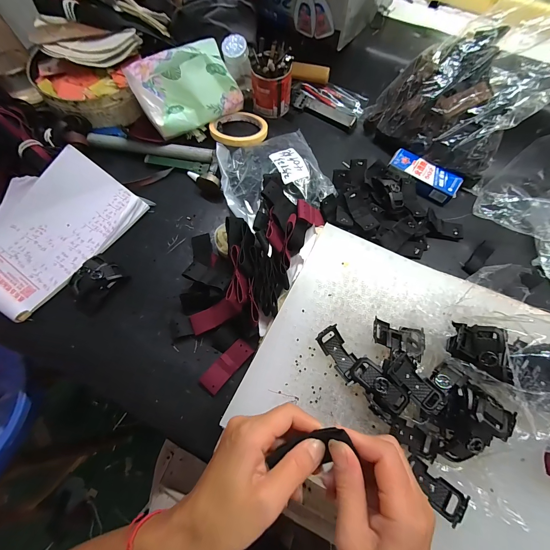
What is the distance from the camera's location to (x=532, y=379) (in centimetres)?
25.7

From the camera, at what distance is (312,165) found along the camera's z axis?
39.3 centimetres

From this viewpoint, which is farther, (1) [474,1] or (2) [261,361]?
(1) [474,1]

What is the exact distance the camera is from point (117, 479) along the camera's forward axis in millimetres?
877

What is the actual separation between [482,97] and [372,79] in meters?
0.167

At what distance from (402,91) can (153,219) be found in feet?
1.372

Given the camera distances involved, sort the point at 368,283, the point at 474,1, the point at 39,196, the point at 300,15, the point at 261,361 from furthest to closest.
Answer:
the point at 474,1, the point at 300,15, the point at 39,196, the point at 368,283, the point at 261,361

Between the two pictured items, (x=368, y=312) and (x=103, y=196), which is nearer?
(x=368, y=312)

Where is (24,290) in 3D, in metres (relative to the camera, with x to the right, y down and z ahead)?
(-0.321, 0.019, 0.352)

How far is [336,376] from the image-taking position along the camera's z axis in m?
0.284

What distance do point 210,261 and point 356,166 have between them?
0.857 feet

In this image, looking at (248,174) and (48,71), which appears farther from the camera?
(48,71)

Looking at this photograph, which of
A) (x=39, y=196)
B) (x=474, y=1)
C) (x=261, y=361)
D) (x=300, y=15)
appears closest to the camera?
(x=261, y=361)

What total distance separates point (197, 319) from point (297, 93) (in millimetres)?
424

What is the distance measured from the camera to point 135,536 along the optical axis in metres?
0.203

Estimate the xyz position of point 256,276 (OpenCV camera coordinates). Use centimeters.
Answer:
(-2.2, 0.1, 32.1)

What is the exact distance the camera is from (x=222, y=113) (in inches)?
17.37

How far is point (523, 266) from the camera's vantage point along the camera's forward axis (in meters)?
0.385

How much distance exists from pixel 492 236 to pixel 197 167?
45.4cm

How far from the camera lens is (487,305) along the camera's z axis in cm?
31.3

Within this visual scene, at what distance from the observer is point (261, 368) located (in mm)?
286

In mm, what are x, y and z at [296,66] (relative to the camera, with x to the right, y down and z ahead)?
(35, -343, 452)

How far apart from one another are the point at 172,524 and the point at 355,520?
0.126 metres
